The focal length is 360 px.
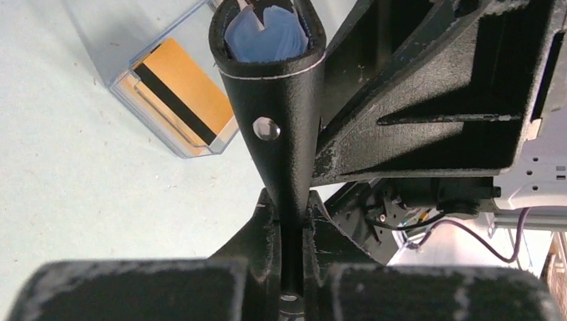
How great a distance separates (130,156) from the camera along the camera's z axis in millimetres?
305

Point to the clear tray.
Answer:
[167, 112]

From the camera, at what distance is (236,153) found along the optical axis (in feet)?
1.220

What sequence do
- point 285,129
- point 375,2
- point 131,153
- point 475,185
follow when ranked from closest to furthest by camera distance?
point 285,129 < point 375,2 < point 131,153 < point 475,185

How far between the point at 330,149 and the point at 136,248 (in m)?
0.236

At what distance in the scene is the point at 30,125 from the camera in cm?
26.4

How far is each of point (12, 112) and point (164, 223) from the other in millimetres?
138

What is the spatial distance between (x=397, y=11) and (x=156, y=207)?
0.251 meters

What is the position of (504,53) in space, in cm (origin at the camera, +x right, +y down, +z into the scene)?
(7.4, -3.6, 11.5)

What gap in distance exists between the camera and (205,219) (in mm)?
344

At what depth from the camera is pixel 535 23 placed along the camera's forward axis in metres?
0.104

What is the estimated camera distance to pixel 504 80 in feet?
0.388

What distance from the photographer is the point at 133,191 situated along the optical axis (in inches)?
12.01

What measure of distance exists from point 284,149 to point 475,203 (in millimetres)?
417

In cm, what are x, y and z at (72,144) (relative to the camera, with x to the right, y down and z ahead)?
(-16.1, -1.2, 28.0)

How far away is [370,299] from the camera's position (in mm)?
32

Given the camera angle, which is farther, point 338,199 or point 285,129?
point 338,199

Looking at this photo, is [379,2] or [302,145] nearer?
[302,145]
